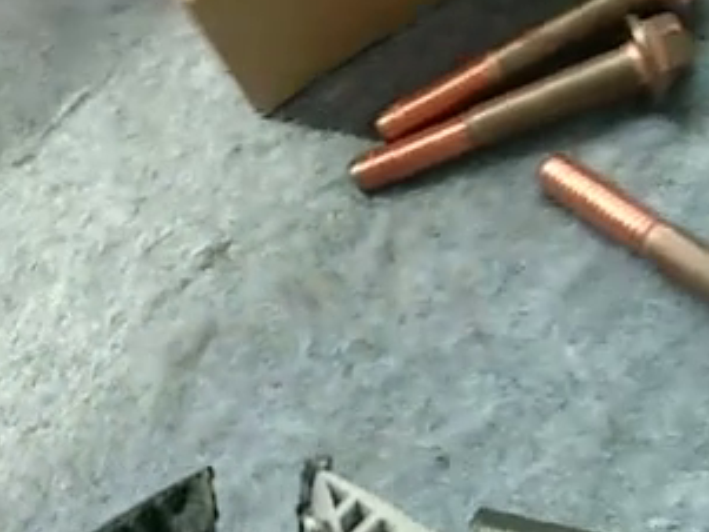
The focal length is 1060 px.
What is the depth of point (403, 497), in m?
0.223
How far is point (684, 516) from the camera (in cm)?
20.5
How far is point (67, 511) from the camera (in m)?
0.248
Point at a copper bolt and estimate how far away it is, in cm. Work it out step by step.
Pixel: (653, 57)
Edge pixels: (391, 185), (688, 36)
Size in pixels = sqrt((688 - 391)^2 + (185 - 36)^2) = 332 px
Actual size ≈ 6.9 cm
Distance from the camera = focal length * actual size / size in pixels = 1060 * 6.9 / 332 = 22.0 cm
